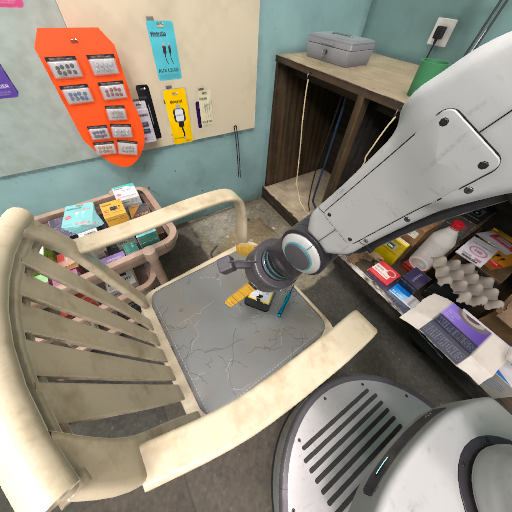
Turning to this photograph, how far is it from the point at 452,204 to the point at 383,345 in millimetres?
1091

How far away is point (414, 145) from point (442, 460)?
404 mm

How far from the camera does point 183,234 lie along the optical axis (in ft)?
4.575

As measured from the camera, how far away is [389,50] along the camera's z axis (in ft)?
3.777

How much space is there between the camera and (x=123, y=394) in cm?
32.6

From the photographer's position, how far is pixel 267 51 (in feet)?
3.405

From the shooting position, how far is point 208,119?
105.3 centimetres

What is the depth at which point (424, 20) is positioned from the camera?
1001 mm

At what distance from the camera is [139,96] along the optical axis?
0.879 meters

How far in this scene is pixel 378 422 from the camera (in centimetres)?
63.9

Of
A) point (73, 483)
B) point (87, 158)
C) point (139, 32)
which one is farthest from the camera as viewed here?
point (87, 158)

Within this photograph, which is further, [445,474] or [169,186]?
[169,186]

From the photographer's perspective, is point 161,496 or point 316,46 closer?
point 161,496

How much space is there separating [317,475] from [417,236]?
89.8 centimetres

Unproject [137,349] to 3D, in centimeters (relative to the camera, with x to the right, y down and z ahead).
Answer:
(-24.3, 19.1, 46.0)

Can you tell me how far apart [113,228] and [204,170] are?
0.885 m

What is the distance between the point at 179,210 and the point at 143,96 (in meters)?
0.647

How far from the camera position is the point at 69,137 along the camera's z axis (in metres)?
0.863

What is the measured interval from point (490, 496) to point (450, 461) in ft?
0.143

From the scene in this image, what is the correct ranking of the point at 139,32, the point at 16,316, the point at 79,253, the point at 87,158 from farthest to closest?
the point at 87,158 > the point at 139,32 > the point at 79,253 > the point at 16,316

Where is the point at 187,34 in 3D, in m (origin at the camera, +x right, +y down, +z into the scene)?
(-0.256, -0.828, 0.841)

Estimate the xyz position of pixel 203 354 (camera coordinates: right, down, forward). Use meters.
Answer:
(-0.132, 0.247, 0.563)
